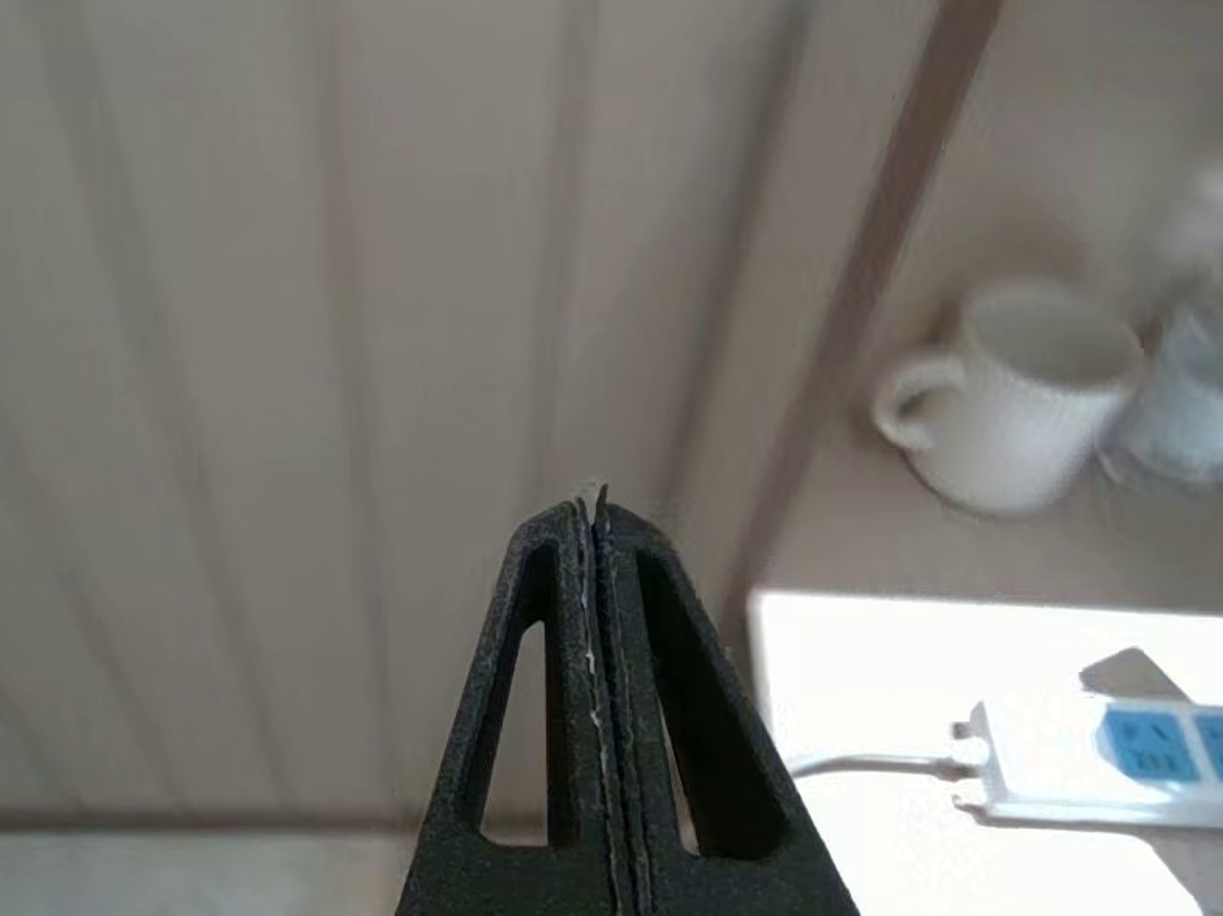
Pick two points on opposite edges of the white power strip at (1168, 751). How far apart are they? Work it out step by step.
Actual span ~ 5.7 cm
Opposite edges: (1165, 825), (1171, 702)
Apparent span = sqrt((1171 - 1165)**2 + (825 - 702)**2) = 123 px
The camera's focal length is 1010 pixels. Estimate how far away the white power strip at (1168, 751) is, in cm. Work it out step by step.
Distance from the camera = focal length * actual span / apparent span = 1010 * 5.7 / 123 = 46.8 cm
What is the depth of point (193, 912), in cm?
113.0
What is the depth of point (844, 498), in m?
0.570
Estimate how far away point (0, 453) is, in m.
0.693
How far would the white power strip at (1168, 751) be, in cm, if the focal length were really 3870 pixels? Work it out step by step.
Distance from the camera = focal length * actual span / apparent span = 3870 * 5.7 / 123 = 179.3 cm
